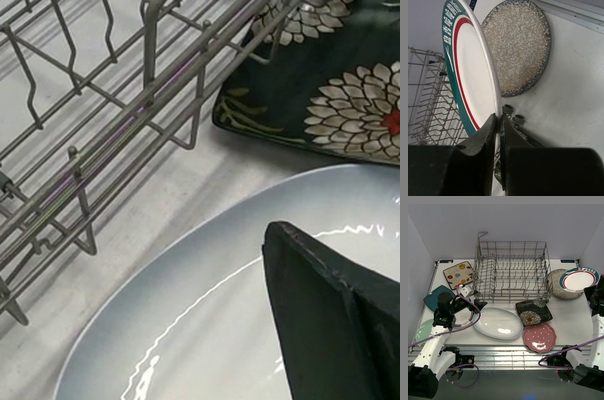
The white oval plate at [253, 343] is at a depth of 356 millimetres.
From where the picture was taken, the point at [326, 231] is about 396 millimetres away.
Going straight from the point at [297, 138] to the point at [327, 229] covers 75 millimetres.
Judging by eye, the point at [1, 178] is 372 millimetres from the camera.
Looking at the point at [361, 323] and the point at [297, 138], the camera sits closer to the point at [361, 323].
The point at [59, 282] has a depth from the camera of 374 millimetres.
